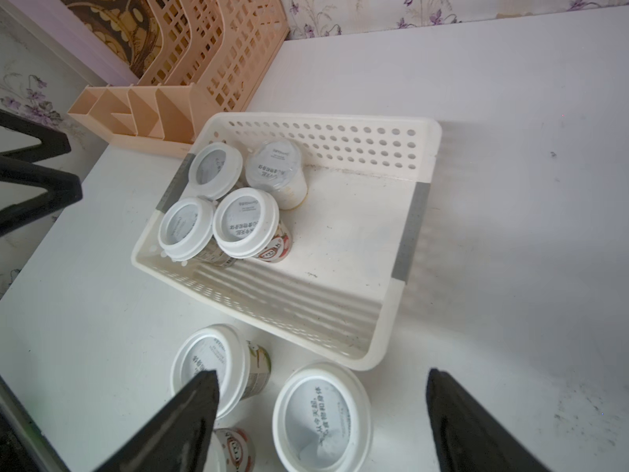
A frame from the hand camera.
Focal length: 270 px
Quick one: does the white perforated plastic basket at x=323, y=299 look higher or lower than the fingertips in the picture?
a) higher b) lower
a
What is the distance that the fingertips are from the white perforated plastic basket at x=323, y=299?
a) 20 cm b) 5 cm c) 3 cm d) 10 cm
a
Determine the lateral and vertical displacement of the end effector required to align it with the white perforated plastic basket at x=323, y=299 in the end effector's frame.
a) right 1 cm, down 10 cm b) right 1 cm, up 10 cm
a
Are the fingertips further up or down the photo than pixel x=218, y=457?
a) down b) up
b
